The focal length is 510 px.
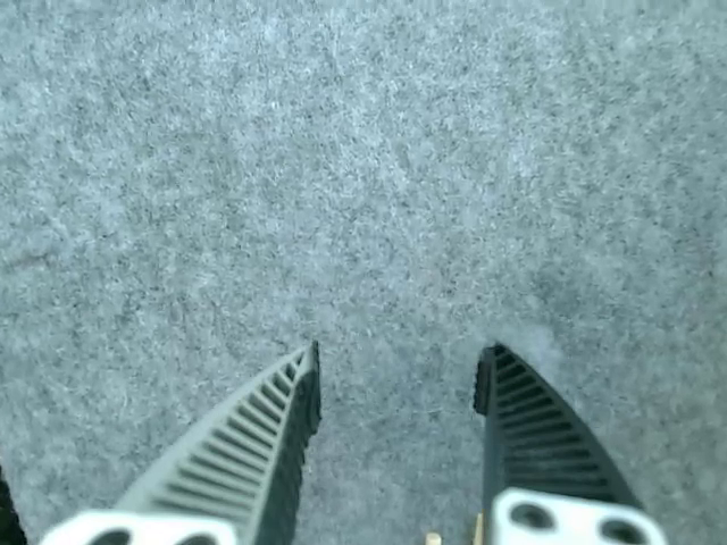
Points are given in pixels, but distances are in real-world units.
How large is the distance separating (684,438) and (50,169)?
0.24 m

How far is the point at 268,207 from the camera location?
17.4 centimetres

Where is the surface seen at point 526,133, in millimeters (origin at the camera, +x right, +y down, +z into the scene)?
(57, -49, 179)

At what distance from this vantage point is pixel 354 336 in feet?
0.59

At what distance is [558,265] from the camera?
184 mm

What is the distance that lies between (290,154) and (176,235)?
0.05 m

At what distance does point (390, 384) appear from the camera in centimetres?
18.2

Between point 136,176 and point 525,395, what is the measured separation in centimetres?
13.8

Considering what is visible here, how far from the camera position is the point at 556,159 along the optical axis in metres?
0.18

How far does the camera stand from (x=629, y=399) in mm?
190

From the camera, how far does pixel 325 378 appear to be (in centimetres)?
18.0

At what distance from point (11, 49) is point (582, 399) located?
0.746 ft

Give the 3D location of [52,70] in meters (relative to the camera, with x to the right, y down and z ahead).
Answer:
(-0.099, -0.065, 0.165)

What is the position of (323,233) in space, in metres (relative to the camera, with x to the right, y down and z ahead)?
(-0.013, -0.014, 0.176)

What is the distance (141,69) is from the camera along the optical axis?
0.17 meters

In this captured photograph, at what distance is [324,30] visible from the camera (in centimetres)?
17.1

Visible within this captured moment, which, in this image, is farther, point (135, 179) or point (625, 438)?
point (625, 438)

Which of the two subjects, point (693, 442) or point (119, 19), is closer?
point (119, 19)

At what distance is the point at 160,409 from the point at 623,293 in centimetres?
16.9

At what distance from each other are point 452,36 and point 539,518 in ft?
0.50
